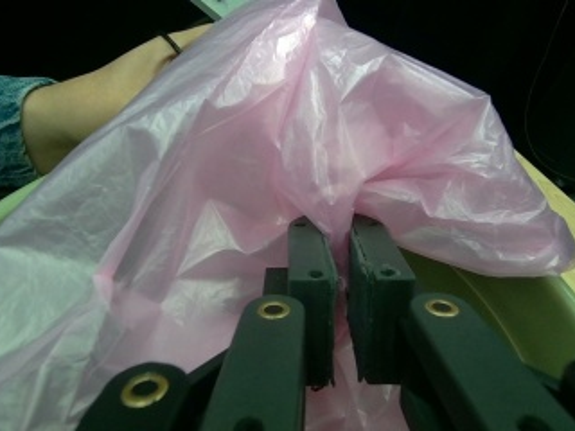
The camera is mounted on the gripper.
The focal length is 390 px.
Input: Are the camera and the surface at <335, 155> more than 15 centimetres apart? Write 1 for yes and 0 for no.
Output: 0
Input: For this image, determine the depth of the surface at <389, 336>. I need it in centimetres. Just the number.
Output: 7.7
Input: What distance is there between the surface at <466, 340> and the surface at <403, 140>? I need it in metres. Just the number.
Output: 0.063
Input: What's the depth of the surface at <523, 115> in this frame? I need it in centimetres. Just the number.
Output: 146.9
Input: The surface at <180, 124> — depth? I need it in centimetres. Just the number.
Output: 10.0
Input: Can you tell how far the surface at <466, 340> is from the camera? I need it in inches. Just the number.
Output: 2.4
